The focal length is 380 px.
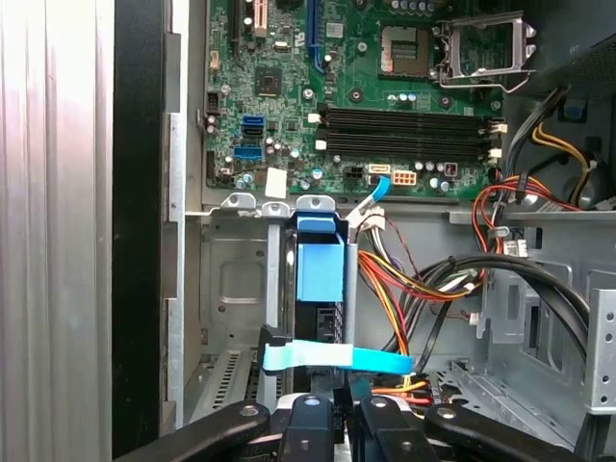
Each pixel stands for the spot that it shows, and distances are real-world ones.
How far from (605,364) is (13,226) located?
41.9cm

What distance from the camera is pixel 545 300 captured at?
23.5cm

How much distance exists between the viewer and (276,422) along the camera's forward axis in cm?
11.0

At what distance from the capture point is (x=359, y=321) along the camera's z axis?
13.21 inches

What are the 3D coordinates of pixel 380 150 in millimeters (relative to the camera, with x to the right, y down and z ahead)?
(59, -70, 311)

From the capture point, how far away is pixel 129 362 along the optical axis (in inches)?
6.03

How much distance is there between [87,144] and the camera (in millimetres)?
317

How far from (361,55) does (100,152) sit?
23.3 centimetres

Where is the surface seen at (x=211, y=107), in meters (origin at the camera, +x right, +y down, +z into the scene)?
(-0.076, -0.101, 0.297)

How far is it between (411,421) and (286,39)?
0.294 meters

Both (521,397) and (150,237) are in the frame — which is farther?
(521,397)

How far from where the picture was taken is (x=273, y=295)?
0.177 m

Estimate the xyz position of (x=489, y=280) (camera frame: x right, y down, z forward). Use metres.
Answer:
(0.136, 0.034, 0.285)

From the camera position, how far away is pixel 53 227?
12.55 inches

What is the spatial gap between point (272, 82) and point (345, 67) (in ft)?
0.199

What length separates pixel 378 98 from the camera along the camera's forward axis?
314mm

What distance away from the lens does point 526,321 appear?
33.9 cm

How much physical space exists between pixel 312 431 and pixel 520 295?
9.70 inches

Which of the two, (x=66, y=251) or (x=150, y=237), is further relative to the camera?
(x=66, y=251)

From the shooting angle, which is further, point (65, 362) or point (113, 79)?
point (65, 362)

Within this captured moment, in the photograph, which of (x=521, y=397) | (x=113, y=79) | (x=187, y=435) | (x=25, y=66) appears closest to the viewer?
(x=187, y=435)

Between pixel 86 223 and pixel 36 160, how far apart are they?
0.218 feet

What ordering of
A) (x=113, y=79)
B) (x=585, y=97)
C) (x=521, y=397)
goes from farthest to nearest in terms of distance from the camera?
(x=585, y=97)
(x=521, y=397)
(x=113, y=79)
